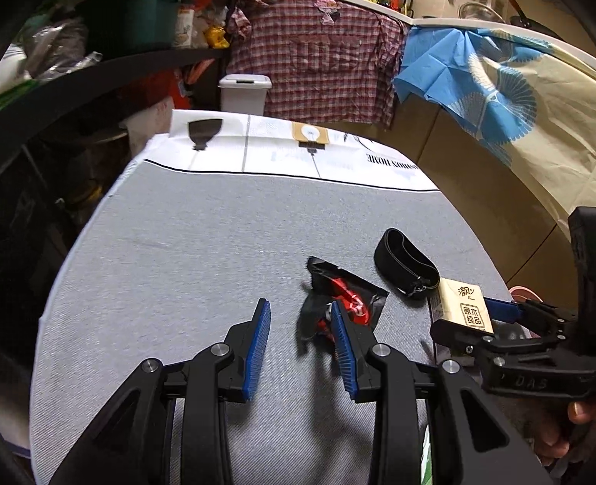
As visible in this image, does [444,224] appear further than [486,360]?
Yes

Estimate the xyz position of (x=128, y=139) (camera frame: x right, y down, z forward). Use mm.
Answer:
(-321, -196, 331)

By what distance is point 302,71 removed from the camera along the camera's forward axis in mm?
849

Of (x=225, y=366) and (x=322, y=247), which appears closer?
(x=225, y=366)

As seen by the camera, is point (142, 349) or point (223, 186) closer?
point (142, 349)

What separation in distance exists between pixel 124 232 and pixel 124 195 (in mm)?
54

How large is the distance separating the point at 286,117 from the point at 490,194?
0.91 m

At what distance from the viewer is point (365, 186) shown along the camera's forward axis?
29.6cm

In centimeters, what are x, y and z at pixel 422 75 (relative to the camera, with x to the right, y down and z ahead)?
(43.6, -59.2, 59.4)

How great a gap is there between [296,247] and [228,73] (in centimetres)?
101.8

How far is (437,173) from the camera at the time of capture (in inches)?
28.56

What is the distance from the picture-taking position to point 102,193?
281 millimetres

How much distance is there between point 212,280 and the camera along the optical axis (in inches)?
6.33

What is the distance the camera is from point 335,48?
774 millimetres

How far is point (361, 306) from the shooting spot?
145 millimetres

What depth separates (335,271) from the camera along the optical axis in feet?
0.53

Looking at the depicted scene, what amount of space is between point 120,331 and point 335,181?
0.28 meters

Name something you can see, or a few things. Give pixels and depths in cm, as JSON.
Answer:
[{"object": "grey tablecloth", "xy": [186, 245], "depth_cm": 17.6}, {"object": "white lidded bin", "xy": [244, 93], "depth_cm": 71.5}]
